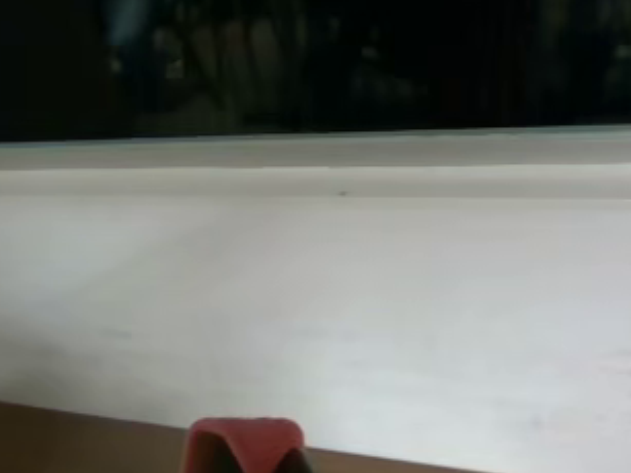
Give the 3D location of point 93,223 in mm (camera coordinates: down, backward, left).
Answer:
(-13, -649, 221)

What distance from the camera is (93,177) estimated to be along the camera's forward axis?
61.7 cm

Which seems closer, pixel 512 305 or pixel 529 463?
pixel 512 305

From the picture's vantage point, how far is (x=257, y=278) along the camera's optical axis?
2.095 ft

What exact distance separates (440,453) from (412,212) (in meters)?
0.319

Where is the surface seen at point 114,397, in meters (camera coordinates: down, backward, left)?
(0.208, -0.831, 0.260)

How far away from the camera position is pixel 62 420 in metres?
0.872

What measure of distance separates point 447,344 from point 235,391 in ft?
0.862

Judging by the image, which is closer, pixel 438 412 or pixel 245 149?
pixel 245 149

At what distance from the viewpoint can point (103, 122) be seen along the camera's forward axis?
71.6 cm

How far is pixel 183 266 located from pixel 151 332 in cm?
12.2

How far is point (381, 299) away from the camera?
0.618 m

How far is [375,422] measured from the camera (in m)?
0.729

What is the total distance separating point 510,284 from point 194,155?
0.295 metres

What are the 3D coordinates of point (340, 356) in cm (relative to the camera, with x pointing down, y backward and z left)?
(12.3, -67.8, -2.4)

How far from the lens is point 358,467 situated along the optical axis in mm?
757

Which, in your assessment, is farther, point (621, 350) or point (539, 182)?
point (621, 350)

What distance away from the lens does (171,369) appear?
2.499 ft

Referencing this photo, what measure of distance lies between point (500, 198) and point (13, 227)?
1.595 ft

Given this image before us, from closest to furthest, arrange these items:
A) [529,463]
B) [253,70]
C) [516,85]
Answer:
[516,85]
[253,70]
[529,463]

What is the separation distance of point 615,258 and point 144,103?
46.6cm

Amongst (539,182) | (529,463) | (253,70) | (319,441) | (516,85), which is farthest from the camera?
(319,441)

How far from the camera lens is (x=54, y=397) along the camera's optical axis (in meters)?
0.870
